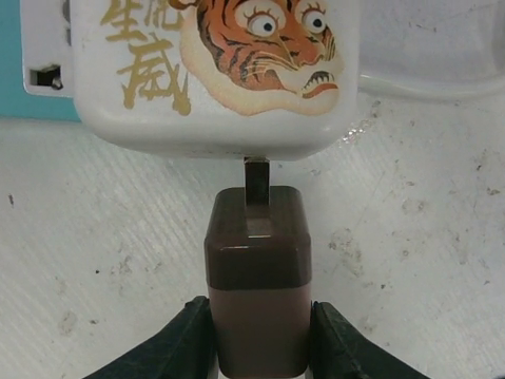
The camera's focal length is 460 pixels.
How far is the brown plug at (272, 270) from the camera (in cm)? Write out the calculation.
Real size: about 2.6 cm
Opposite edges: (207, 270), (310, 270)
Size in the image = 310 - 207 = 103 px
Depth = focal length * real size / size in the image = 460 * 2.6 / 103 = 11.6 cm
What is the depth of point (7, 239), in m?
0.19
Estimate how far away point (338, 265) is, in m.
0.19
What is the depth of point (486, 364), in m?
0.20
